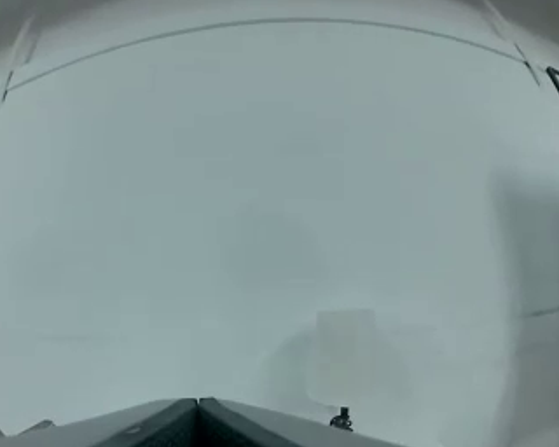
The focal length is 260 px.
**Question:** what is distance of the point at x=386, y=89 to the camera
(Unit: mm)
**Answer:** 876 millimeters.

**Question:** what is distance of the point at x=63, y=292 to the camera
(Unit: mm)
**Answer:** 570 millimeters.

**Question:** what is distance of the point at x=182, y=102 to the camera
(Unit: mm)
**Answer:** 784 millimeters.

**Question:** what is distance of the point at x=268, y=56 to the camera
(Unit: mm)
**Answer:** 870 millimeters.

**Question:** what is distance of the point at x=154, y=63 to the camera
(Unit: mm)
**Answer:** 829 millimeters.

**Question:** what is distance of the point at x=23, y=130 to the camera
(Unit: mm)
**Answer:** 716 millimeters.

